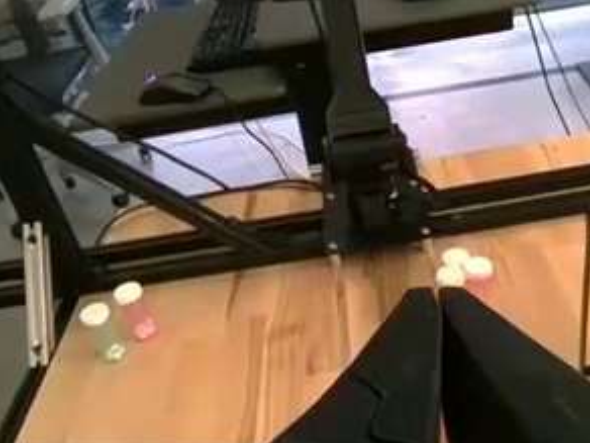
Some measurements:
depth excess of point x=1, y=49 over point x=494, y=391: 255.2 centimeters.
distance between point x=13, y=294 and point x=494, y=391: 82.9 centimeters.
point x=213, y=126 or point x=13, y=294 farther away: Point x=213, y=126.
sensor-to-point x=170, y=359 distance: 68.2 centimeters.
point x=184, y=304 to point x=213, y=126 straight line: 42.0 centimeters.
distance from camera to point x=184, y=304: 75.0 centimeters.
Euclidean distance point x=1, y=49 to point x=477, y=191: 235.1 centimeters.
